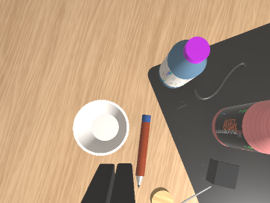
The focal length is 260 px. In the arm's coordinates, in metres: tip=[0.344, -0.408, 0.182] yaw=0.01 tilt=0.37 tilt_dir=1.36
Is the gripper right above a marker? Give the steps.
Marker: at (143, 148)
Going straight down, the gripper lands at: (118, 139)
Error right in the picture ≈ 0.040 m
Error up in the picture ≈ -0.017 m
Picture right, in the arm's axes = (cos(yaw), sin(yaw)) = (cos(0.01), sin(0.01)) = (1.000, 0.010)
Picture up, in the arm's axes = (-sin(yaw), cos(yaw)) = (-0.010, 1.000)
Move = error right × picture right + error up × picture up = 0.040 × (1.000, 0.010) + (-0.017) × (-0.010, 1.000) = (0.040, -0.017) m
Target = tip + move = (0.344, -0.408) + (0.040, -0.017) = (0.384, -0.425) m
Length of the move = √(0.040² + (-0.017)²) = 0.043 m
Lined up (within 0.02 m)? 0.043 ≥ 0.02, so no
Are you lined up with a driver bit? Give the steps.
Driver bit: at (194, 195)
Going straight down, the gripper lands at: (118, 139)
Error right in the picture ≈ 0.127 m
Error up in the picture ≈ -0.096 m
Picture right, in the arm's axes = (cos(yaw), sin(yaw)) = (cos(0.01), sin(0.01)) = (1.000, 0.010)
Picture up, in the arm's axes = (-sin(yaw), cos(yaw)) = (-0.010, 1.000)
Move = error right × picture right + error up × picture up = 0.127 × (1.000, 0.010) + (-0.096) × (-0.010, 1.000) = (0.128, -0.095) m
Target = tip + move = (0.344, -0.408) + (0.128, -0.095) = (0.472, -0.503) m
Length of the move = √(0.128² + (-0.095)²) = 0.159 m
Lined up (within 0.02 m)? 0.159 ≥ 0.02, so no
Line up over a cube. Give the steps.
Cube: at (222, 173)
Going straight down, the gripper lands at: (118, 139)
Error right in the picture ≈ 0.162 m
Error up in the picture ≈ -0.055 m
Picture right, in the arm's axes = (cos(yaw), sin(yaw)) = (cos(0.01), sin(0.01)) = (1.000, 0.010)
Picture up, in the arm's axes = (-sin(yaw), cos(yaw)) = (-0.010, 1.000)
Move = error right × picture right + error up × picture up = 0.162 × (1.000, 0.010) + (-0.055) × (-0.010, 1.000) = (0.163, -0.053) m
Target = tip + move = (0.344, -0.408) + (0.163, -0.053) = (0.507, -0.461) m
Length of the move = √(0.163² + (-0.053)²) = 0.171 m
Lined up before moving (within 0.02 m)? 0.171 ≥ 0.02, so no
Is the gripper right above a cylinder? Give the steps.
Cylinder: at (162, 200)
Going straight down, the gripper lands at: (118, 139)
Error right in the picture ≈ 0.068 m
Error up in the picture ≈ -0.096 m
Picture right, in the arm's axes = (cos(yaw), sin(yaw)) = (cos(0.01), sin(0.01)) = (1.000, 0.010)
Picture up, in the arm's axes = (-sin(yaw), cos(yaw)) = (-0.010, 1.000)
Move = error right × picture right + error up × picture up = 0.068 × (1.000, 0.010) + (-0.096) × (-0.010, 1.000) = (0.069, -0.095) m
Target = tip + move = (0.344, -0.408) + (0.069, -0.095) = (0.413, -0.503) m
Length of the move = √(0.069² + (-0.095)²) = 0.117 m
Lined up (within 0.02 m)? 0.117 ≥ 0.02, so no
